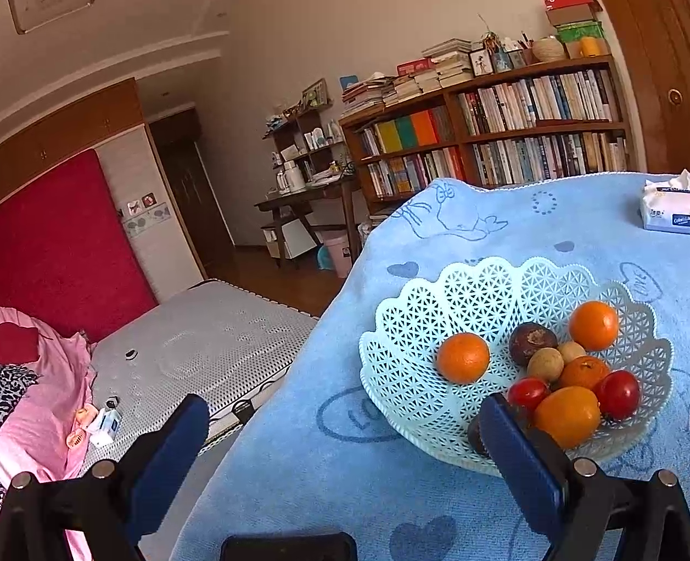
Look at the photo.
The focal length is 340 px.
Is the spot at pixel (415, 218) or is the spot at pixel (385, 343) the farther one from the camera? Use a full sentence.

Comparing how far the spot at pixel (415, 218) and the spot at pixel (385, 343) are from the camera, the farther is the spot at pixel (415, 218).

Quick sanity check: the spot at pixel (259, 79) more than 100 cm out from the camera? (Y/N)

Y.

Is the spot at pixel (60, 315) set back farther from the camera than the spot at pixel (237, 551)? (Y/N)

Y.

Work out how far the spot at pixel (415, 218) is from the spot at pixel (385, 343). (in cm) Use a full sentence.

Going straight from the spot at pixel (415, 218) to the spot at pixel (385, 343) covers 25.3 cm.

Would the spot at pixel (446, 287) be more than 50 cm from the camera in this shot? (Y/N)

N.

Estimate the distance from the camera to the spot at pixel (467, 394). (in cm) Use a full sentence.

In this image, the depth of the spot at pixel (467, 394) is roughly 22.3 cm.

